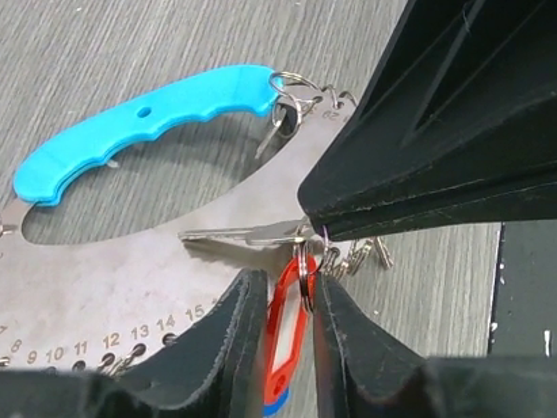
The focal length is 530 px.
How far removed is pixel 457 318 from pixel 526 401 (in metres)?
0.228

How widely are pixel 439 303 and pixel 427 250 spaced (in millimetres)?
26

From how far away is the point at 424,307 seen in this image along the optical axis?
24.4 centimetres

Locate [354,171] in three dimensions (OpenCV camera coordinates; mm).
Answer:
(18, -9, 127)

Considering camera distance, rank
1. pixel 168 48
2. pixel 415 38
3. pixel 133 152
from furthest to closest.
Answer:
pixel 168 48 > pixel 133 152 > pixel 415 38

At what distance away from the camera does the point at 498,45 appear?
0.361 ft

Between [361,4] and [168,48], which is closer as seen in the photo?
[168,48]

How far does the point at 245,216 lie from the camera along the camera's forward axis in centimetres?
18.3

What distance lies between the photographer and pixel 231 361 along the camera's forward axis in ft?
0.277

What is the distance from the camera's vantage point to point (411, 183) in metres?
0.112

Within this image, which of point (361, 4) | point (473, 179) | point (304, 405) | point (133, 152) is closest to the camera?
point (473, 179)

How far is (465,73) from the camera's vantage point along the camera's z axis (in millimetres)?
112

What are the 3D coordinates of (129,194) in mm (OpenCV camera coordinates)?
(-64, -6, 232)

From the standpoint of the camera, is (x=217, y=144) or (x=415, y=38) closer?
(x=415, y=38)

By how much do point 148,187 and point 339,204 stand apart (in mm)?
129

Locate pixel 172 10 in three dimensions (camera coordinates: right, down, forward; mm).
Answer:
(-53, -99, 269)

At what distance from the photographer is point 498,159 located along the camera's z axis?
0.098 metres

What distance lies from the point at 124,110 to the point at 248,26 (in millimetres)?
83

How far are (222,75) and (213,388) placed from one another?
0.623 ft

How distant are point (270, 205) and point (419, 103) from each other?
7.5 centimetres

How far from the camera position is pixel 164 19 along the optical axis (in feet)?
0.871

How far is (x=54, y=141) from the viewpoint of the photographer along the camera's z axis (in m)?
0.227

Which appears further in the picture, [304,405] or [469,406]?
[304,405]
